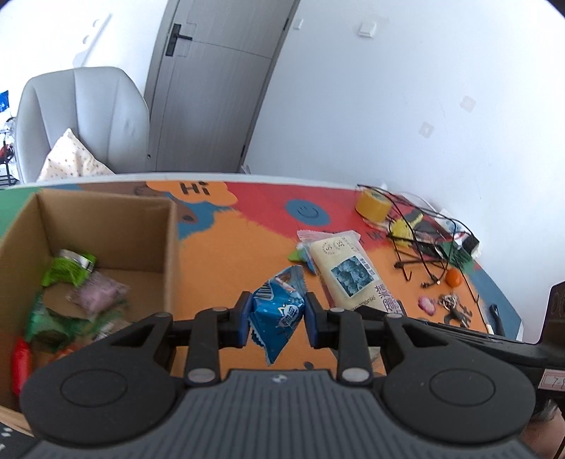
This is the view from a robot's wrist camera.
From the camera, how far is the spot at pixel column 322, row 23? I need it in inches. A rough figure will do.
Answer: 48
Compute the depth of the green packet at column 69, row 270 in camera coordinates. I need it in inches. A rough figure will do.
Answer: 8
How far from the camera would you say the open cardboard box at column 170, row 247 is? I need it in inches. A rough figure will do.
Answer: 8
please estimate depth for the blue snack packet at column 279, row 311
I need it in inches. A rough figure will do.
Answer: 5
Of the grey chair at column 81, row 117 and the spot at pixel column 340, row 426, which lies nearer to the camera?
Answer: spot at pixel column 340, row 426
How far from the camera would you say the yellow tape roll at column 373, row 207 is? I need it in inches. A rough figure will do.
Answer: 23
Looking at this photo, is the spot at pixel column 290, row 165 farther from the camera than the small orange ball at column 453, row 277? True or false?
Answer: true
